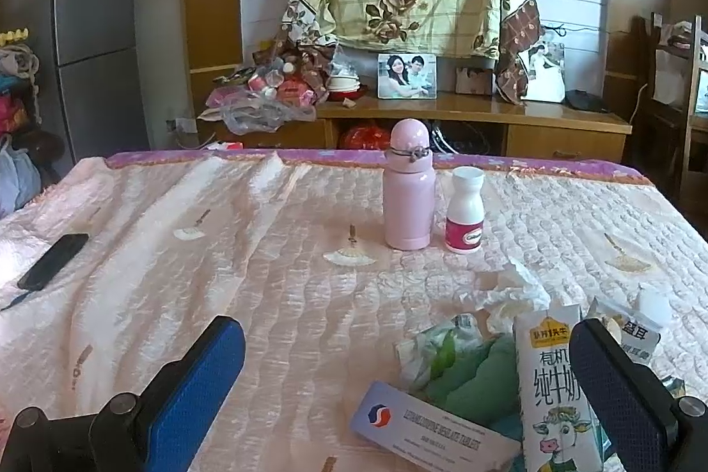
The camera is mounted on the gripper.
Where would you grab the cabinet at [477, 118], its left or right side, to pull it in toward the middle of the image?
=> left
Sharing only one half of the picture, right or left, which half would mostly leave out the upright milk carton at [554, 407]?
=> left
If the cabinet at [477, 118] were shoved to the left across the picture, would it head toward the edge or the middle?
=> the middle
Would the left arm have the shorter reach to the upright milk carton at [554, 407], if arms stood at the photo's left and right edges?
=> no
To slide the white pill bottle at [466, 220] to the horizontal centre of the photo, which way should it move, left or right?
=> left
